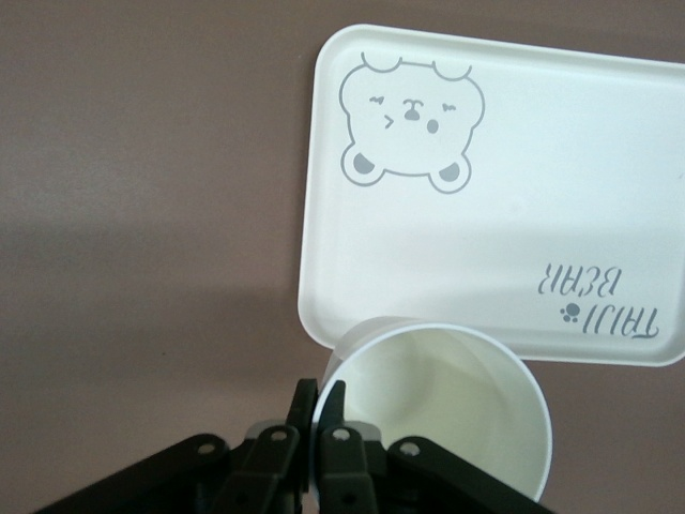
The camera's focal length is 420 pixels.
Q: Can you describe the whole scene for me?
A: A black gripper is closed around the rim of a white cup near the bottom of the view. Next to it is a white rectangular tray with rounded corners, printed with a grey cartoon bear and some lettering that appears upside down. Both are over a plain brownish surface.
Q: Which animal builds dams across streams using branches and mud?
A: Beavers build dams across streams using branches and mud.
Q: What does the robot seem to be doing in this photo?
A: Gripping a cup by its rim
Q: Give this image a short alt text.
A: Gripper at a white cup beside a bear-print tray
Q: Give me the range from the camera to the surface at x=67, y=356. Give it in centimeters. Tell me briefly.
A: Somewhere near 29.3 centimeters.
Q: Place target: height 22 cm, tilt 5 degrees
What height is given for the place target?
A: The place target's height is 22 cm.
Q: Would the surface at x=552, y=466 be farther from the viewpoint than the surface at x=382, y=405?
A: yes
Q: What's the camera depth reading for the cup at x=450, y=407 in centimeters? Tell me briefly.
A: Approximately 19.8 centimeters.
